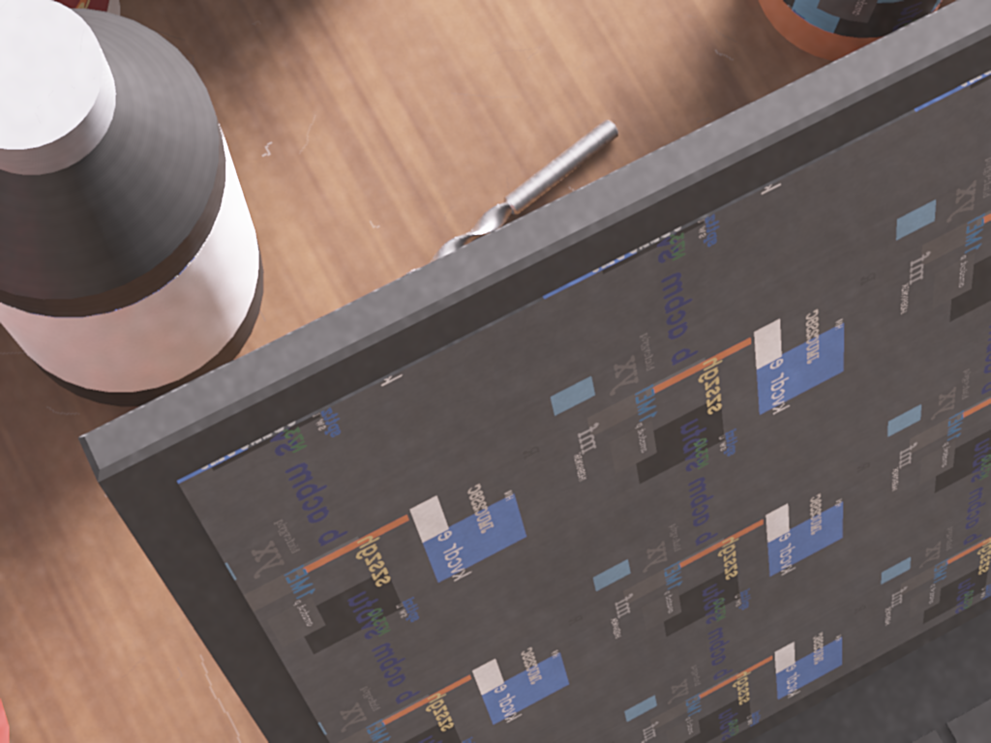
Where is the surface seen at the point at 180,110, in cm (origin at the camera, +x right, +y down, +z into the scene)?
(-6.2, -5.2, 38.1)

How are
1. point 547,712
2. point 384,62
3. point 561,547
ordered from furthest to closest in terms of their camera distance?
point 384,62 > point 547,712 > point 561,547

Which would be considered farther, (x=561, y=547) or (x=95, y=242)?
(x=95, y=242)

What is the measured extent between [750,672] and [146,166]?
0.531ft

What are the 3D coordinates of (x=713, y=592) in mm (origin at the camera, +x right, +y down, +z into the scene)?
(41, 42, 366)

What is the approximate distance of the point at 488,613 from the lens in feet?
1.082

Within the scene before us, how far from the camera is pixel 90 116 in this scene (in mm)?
350

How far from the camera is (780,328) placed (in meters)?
0.304

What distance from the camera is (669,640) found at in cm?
37.3

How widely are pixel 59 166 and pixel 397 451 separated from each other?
0.114 meters

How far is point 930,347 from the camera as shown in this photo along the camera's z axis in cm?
33.2

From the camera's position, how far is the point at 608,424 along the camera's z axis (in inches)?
11.85

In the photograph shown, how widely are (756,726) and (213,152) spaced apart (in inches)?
6.85

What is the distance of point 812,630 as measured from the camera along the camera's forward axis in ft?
1.319

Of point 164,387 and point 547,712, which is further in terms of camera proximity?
point 164,387

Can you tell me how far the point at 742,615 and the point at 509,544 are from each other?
0.082 m

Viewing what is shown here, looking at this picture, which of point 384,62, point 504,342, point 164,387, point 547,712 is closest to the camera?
point 504,342

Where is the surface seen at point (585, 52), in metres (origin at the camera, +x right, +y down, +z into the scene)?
(0.023, -0.081, 0.490)

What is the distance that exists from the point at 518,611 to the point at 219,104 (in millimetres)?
200

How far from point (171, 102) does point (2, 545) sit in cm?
13.3

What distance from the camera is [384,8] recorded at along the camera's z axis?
1.617 ft

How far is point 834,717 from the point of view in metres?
0.436

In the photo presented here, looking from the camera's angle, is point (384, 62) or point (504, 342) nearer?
point (504, 342)
